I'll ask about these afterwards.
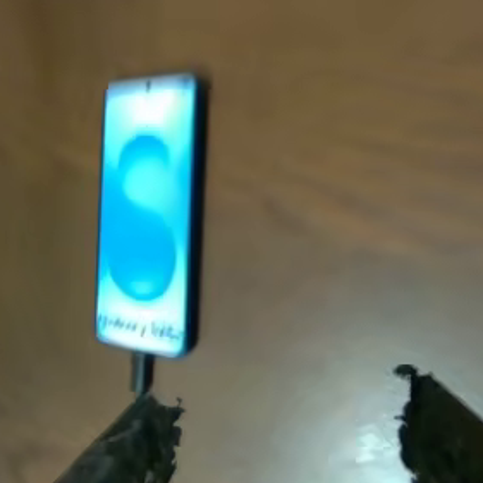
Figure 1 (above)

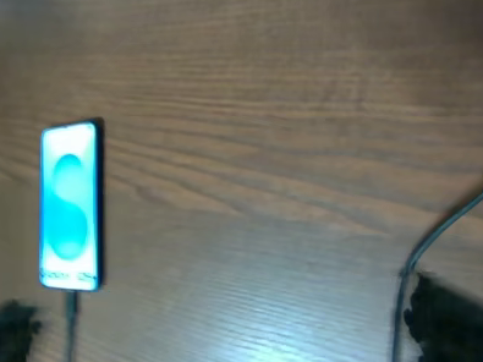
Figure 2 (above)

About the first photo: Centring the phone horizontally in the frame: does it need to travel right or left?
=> right
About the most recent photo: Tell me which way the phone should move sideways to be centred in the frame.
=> right
